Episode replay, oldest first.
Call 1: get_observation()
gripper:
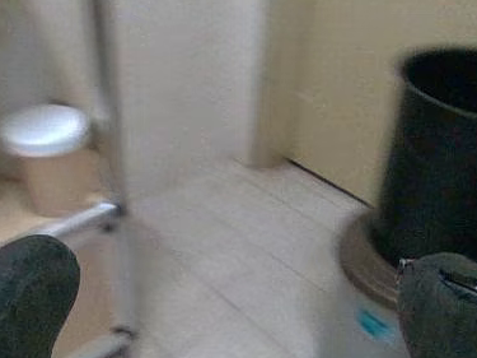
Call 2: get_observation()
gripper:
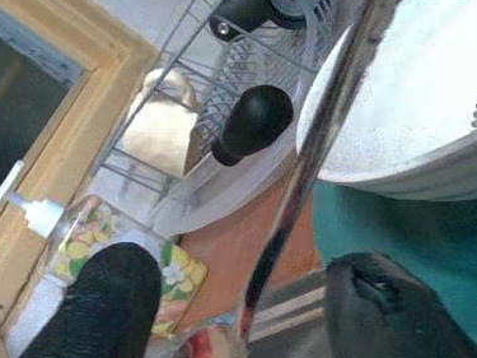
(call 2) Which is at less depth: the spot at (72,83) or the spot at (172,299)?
spot at (172,299)
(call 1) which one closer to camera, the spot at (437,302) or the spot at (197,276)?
spot at (437,302)
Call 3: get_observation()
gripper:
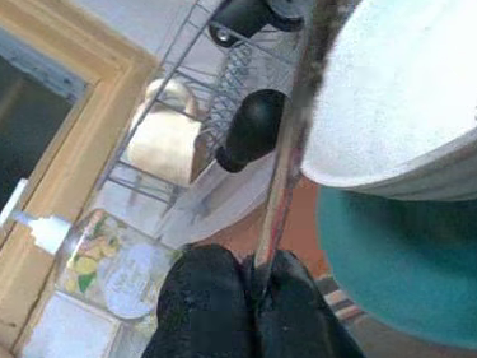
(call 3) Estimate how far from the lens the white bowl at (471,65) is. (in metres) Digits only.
0.225
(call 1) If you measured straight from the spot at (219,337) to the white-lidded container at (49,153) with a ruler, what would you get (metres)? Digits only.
0.524
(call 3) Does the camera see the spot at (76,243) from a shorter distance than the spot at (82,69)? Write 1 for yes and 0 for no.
1
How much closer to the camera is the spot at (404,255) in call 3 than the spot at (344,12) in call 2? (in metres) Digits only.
0.310
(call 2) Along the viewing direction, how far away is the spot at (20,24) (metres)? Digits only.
0.691
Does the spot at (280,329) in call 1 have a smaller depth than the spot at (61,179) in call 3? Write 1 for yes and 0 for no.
0
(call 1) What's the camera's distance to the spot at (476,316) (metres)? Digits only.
0.076
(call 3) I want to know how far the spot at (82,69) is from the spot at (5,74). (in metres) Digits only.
0.101
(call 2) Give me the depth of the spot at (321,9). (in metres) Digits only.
0.507
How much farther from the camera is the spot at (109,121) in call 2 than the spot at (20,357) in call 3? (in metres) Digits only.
0.196
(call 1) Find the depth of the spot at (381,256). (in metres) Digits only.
0.793
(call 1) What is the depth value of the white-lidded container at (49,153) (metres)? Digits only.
0.653
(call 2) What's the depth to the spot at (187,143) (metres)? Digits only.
0.510
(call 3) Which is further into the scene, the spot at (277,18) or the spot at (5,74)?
spot at (5,74)
